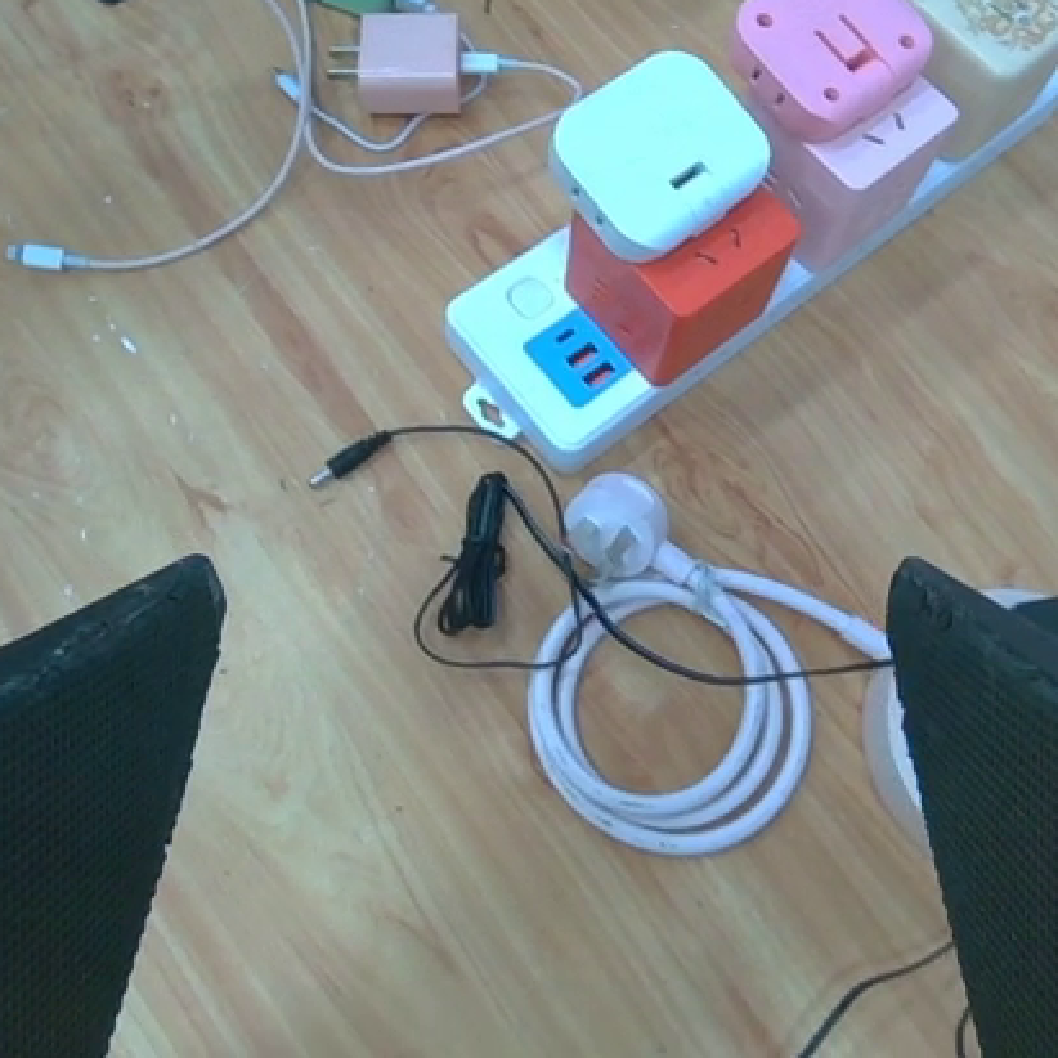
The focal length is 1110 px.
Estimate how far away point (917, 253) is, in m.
0.493
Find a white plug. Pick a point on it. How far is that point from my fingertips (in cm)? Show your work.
Where the fingertips would meet: at (550, 584), depth ≈ 14.9 cm
White plug: at (616, 510), depth ≈ 40.1 cm
Forward = object depth − fingertip depth = 40.1 − 14.9 = 25.2 cm
Right of the fingertips ≈ 1.4 cm
Down from the fingertips ≈ 0.7 cm
Total distance = √(forward² + right² + down²) = √(25.2² + 1.4² + 0.7²) = 25.2 cm
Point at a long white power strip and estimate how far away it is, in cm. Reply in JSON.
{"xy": [518, 323], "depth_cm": 42.8}
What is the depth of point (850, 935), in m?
0.382
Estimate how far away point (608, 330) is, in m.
0.422
